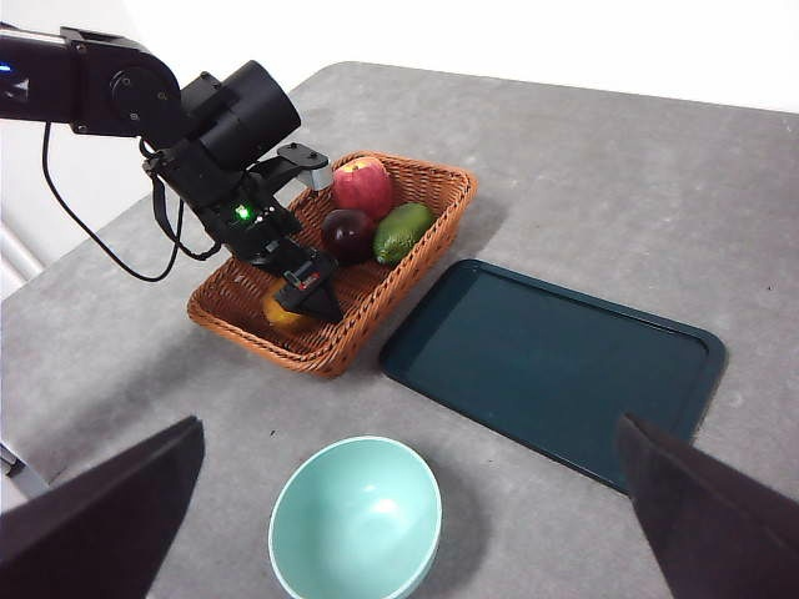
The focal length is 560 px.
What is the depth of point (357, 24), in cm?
94.8
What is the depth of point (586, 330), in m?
0.507
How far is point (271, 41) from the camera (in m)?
1.072
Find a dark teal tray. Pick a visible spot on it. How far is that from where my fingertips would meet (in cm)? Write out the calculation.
Where the fingertips would meet: at (414, 433), depth ≈ 12.3 cm
Dark teal tray: at (542, 361), depth ≈ 49.4 cm
Forward = object depth - fingertip depth = 49.4 - 12.3 = 37.1 cm
Right of the fingertips ≈ 11.6 cm
Down from the fingertips ≈ 2.6 cm
Straight-line distance = √(forward² + right² + down²) = √(37.1² + 11.6² + 2.6²) = 39.0 cm
